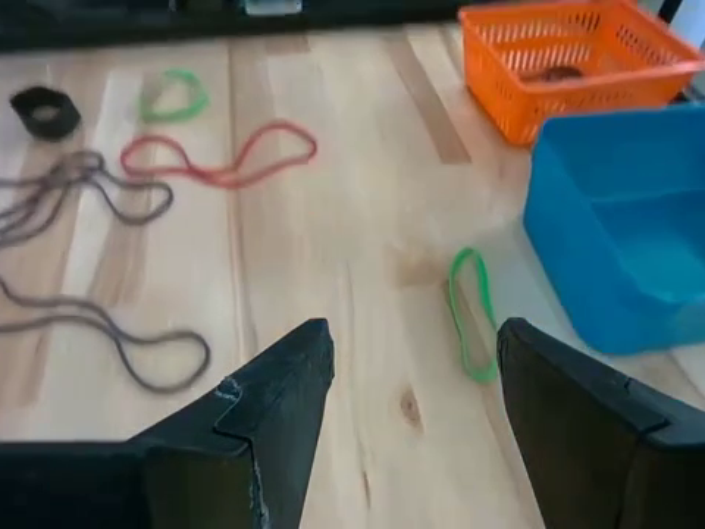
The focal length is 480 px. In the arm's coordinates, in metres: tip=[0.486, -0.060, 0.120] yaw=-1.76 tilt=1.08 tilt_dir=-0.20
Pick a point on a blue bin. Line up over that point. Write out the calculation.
Blue bin: pixel (688, 213)
Spot straight below the gripper: (393, 496)
Error right in the picture ≈ 0.199 m
Error up in the picture ≈ 0.174 m
Picture right, in the arm's axes = (cos(yaw), sin(yaw)) = (cos(-1.76), sin(-1.76)) = (-0.188, -0.982)
Picture up, in the arm's axes = (-sin(yaw), cos(yaw)) = (0.982, -0.188)
Move = error right · picture right + error up · picture up = 0.199 · (-0.188, -0.982) + 0.174 · (0.982, -0.188) = (0.133, -0.228) m
New position = tip + move = (0.486, -0.060) + (0.133, -0.228) = (0.619, -0.288) m
Distance to move = √(0.133² + (-0.228)²) = 0.264 m
Lined up to begin with (within 0.02 m)? 0.264 ≥ 0.02, so no
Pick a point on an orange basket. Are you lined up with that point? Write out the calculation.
Orange basket: pixel (563, 58)
Spot straight below the gripper: (393, 496)
Error right in the picture ≈ 0.152 m
Error up in the picture ≈ 0.348 m
Picture right, in the arm's axes = (cos(yaw), sin(yaw)) = (cos(-1.76), sin(-1.76)) = (-0.188, -0.982)
Picture up, in the arm's axes = (-sin(yaw), cos(yaw)) = (0.982, -0.188)
Move = error right · picture right + error up · picture up = 0.152 · (-0.188, -0.982) + 0.348 · (0.982, -0.188) = (0.313, -0.215) m
New position = tip + move = (0.486, -0.060) + (0.313, -0.215) = (0.799, -0.275) m
Distance to move = √(0.313² + (-0.215)²) = 0.380 m
Lined up (within 0.02 m)? 0.380 ≥ 0.02, so no
